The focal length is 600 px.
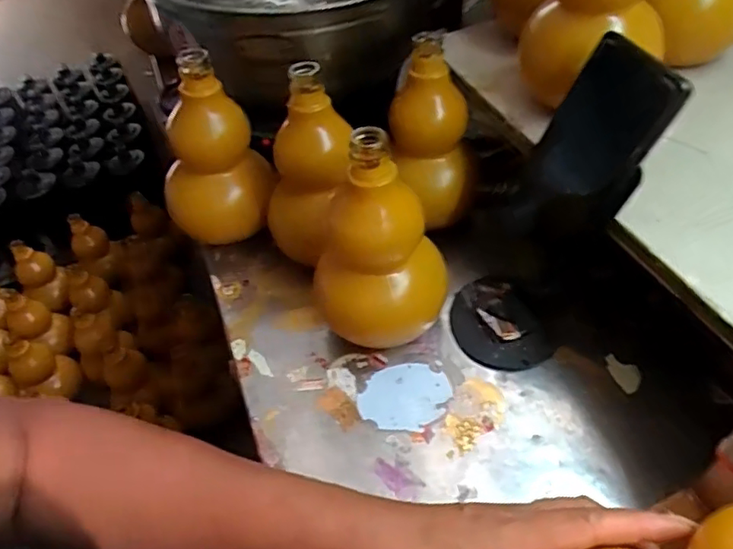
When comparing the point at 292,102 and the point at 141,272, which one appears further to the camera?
the point at 141,272

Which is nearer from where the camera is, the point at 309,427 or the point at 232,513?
the point at 232,513

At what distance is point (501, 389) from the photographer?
456 millimetres

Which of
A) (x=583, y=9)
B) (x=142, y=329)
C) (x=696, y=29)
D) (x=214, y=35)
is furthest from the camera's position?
(x=142, y=329)

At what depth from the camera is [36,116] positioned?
1.318 meters

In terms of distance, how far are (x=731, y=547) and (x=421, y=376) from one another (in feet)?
0.800

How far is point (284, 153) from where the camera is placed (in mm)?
477

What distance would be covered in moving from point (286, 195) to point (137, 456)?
0.243 metres

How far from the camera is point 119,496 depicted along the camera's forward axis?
32.6 centimetres

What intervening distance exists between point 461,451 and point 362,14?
36.6cm

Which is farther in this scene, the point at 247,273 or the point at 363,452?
the point at 247,273

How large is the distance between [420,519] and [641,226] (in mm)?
226

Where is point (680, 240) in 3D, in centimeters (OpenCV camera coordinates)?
(19.7, -2.1, 36.9)

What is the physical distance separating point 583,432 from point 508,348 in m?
0.082

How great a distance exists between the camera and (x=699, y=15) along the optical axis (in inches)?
18.25

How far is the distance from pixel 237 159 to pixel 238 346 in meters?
0.165

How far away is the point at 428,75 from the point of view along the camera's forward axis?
47.8 centimetres

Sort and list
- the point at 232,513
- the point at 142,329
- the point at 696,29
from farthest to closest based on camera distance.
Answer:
the point at 142,329 > the point at 696,29 > the point at 232,513

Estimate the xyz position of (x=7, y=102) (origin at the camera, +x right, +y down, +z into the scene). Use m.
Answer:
(-0.829, -0.398, 1.388)

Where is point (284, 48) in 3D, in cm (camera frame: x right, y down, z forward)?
(-7.2, -19.9, 52.2)

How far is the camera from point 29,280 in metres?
1.101

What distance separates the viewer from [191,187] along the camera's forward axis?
53.3cm

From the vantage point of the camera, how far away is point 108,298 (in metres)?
1.076
